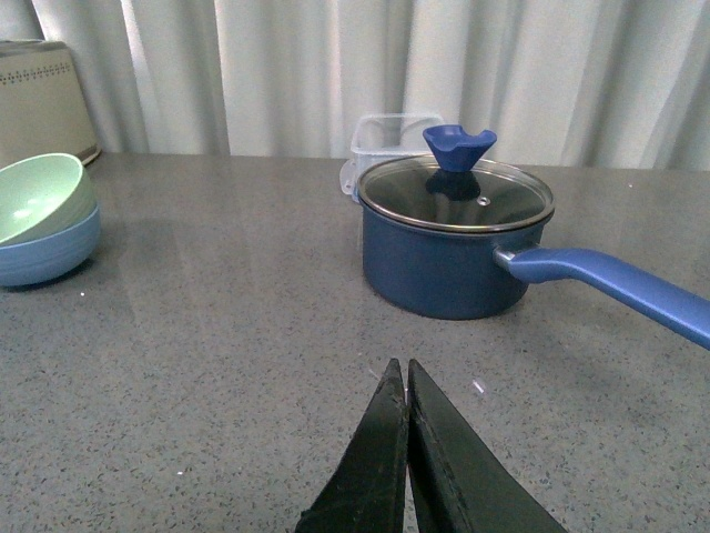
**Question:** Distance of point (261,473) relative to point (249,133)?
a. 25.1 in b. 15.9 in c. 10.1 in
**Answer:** a

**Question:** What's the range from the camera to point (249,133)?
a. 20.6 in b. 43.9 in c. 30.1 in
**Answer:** c

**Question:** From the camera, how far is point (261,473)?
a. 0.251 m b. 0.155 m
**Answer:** a

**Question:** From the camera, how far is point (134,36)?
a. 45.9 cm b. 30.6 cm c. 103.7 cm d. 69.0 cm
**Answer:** d

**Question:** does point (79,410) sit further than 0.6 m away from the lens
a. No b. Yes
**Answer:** a

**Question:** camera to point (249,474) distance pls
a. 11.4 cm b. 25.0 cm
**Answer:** b

